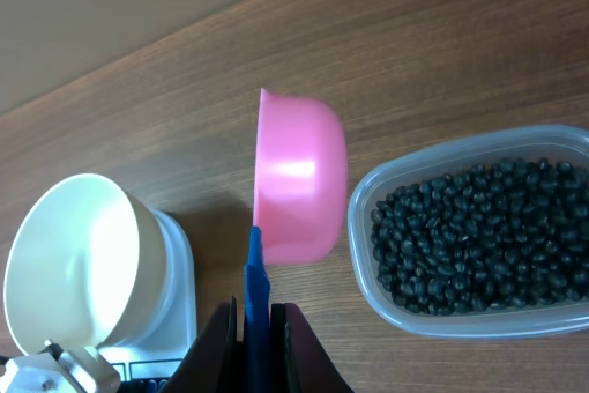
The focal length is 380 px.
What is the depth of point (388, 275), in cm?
25.7
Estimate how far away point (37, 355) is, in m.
0.252
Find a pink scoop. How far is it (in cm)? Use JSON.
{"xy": [300, 202], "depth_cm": 12.8}
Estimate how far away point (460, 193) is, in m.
0.260
